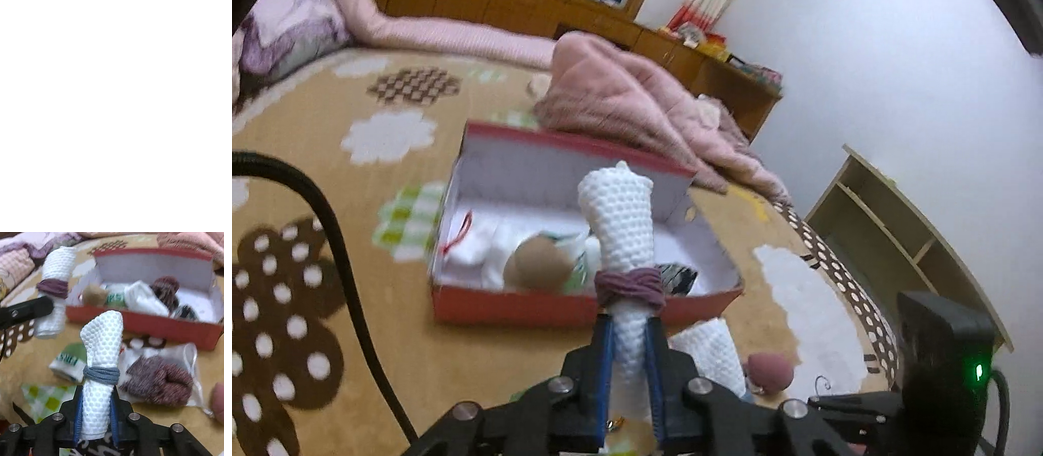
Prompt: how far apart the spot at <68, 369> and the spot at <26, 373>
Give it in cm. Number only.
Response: 10.9

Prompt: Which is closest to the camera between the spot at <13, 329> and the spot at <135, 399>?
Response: spot at <135, 399>

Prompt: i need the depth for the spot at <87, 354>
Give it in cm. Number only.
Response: 11.9

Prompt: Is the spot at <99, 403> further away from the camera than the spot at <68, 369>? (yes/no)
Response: no

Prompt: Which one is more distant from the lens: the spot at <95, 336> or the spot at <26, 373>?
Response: spot at <26, 373>

